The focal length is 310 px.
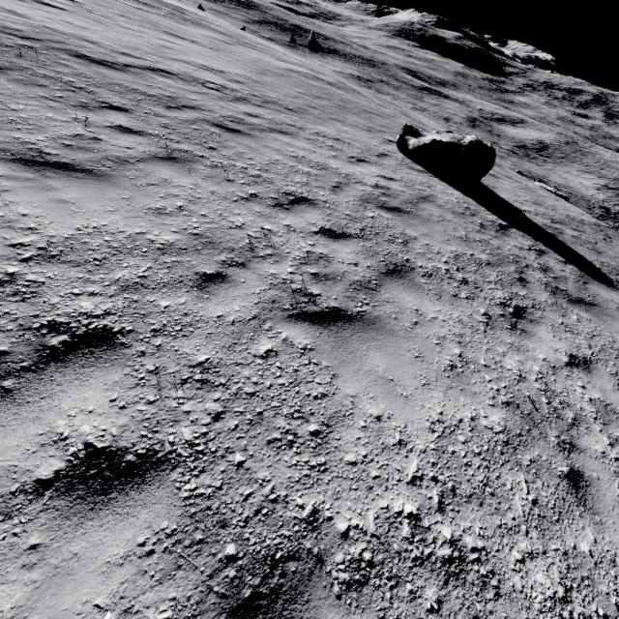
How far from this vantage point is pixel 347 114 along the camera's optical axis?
42.1ft

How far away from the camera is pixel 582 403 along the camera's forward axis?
3.83 m

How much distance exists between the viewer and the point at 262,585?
173 centimetres

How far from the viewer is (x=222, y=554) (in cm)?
178

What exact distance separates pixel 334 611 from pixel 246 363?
1.73m

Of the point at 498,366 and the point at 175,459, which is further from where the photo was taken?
the point at 498,366

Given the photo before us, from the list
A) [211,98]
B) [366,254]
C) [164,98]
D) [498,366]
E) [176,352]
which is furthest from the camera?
[211,98]

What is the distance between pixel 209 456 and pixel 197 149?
18.4 ft

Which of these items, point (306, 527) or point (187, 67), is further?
point (187, 67)

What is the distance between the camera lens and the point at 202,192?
15.3 feet

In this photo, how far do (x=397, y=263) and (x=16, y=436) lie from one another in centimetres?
467

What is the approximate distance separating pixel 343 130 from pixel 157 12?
16.6 m

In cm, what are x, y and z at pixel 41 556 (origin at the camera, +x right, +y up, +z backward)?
(-136, -125, -156)

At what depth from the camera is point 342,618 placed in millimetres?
1737

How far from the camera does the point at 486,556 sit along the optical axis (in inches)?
86.7

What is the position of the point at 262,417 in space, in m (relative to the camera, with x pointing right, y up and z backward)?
(-0.37, -0.85, -2.44)

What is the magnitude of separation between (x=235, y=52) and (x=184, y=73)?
29.1ft

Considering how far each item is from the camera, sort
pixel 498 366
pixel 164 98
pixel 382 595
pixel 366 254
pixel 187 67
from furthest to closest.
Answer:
pixel 187 67 > pixel 164 98 > pixel 366 254 > pixel 498 366 > pixel 382 595

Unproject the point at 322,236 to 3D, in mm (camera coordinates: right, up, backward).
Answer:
(204, 1139, -4828)

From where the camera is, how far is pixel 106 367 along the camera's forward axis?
2.35 metres

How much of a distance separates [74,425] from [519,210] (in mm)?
12032

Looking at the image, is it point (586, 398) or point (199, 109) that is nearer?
point (586, 398)

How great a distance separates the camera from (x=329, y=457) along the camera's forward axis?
237cm
